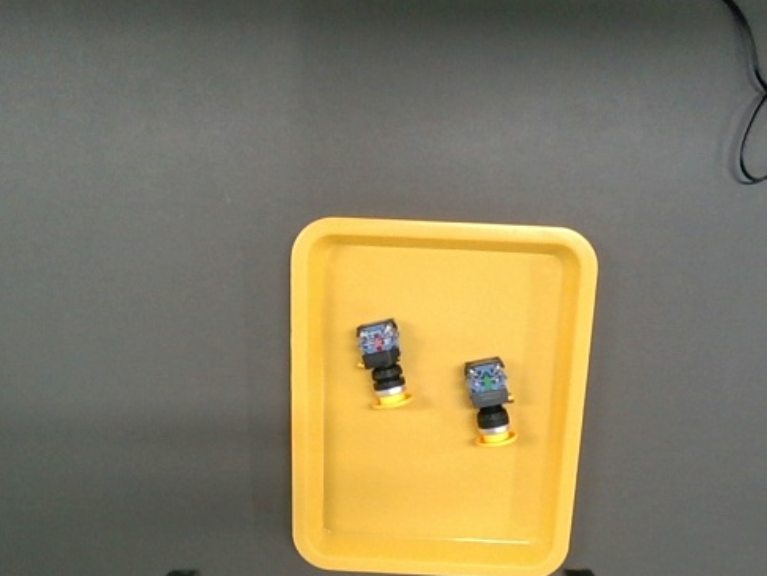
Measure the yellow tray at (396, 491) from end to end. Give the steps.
True size ≈ 33.0 cm
Opposite edges: (430, 573), (446, 223)
Size in pixels = √((446 − 430)² + (573 − 223)²) = 350 px
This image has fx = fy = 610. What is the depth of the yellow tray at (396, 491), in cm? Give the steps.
Distance = focal length × true size / size in pixels = 610 × 33.0 / 350 = 57.5 cm
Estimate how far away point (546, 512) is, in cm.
59.2
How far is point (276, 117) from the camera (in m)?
0.529
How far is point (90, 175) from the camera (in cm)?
54.6
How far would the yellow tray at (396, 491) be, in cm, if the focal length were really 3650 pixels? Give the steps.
Distance = focal length × true size / size in pixels = 3650 × 33.0 / 350 = 344.1 cm
